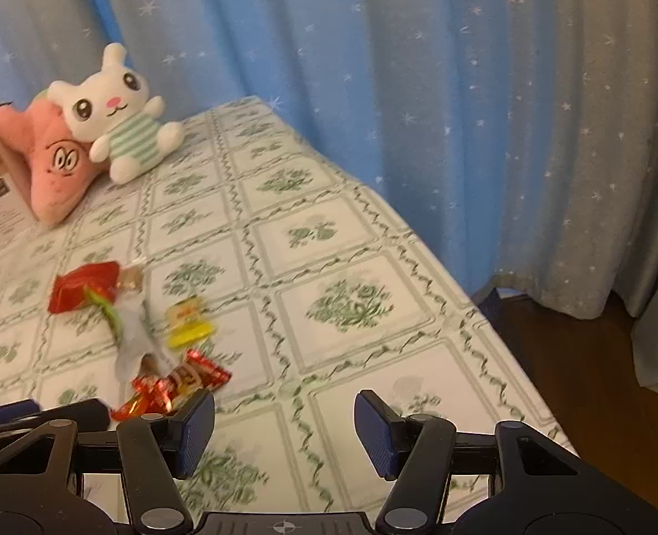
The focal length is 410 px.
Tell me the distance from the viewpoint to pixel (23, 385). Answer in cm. The camera is 25.9 cm from pixel (23, 385).
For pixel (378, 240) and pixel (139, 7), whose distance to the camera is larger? I'd go with pixel (139, 7).
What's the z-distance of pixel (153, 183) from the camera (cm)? Maybe 47.6 cm.
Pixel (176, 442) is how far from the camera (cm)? The camera is 8.7 cm from pixel (176, 442).
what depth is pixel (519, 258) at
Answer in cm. Somewhere near 107.7 cm.
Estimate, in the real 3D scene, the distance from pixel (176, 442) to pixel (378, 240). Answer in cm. ~23.9 cm
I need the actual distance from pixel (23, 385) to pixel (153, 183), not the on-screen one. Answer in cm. Approximately 29.6 cm.
